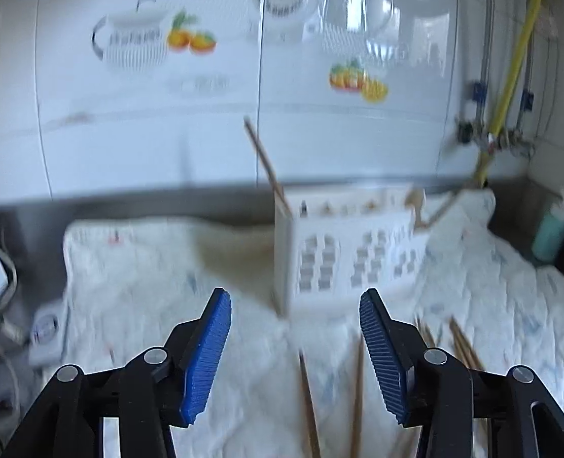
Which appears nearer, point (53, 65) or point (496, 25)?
point (53, 65)

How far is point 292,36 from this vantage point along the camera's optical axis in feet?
1.19

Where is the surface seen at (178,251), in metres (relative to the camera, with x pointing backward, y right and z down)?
(-0.432, -0.148, 0.032)

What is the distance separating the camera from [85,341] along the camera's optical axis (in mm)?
300

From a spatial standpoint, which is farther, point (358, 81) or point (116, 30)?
point (358, 81)

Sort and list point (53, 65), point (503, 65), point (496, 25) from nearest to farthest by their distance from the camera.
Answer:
point (53, 65), point (496, 25), point (503, 65)

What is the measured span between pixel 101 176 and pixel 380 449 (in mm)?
474

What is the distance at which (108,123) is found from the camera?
0.36 m

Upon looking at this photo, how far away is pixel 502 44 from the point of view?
1.366ft

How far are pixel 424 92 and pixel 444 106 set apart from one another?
0.05 meters

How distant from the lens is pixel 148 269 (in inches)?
16.59

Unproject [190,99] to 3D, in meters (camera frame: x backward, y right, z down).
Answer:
(-0.376, -0.123, -0.171)

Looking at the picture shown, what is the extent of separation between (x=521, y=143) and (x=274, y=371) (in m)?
0.60

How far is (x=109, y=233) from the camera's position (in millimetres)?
397

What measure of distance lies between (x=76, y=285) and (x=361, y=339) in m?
0.40

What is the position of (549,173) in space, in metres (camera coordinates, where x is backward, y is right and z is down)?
(-0.522, 0.620, -0.124)

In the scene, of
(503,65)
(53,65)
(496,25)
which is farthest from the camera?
(503,65)

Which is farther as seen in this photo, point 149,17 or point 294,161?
point 294,161

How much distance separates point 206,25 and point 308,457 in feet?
1.59

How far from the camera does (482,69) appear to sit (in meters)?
0.40

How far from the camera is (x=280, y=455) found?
0.21m

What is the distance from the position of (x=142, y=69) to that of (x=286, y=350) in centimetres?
38.7

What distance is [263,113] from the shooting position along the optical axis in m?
0.41
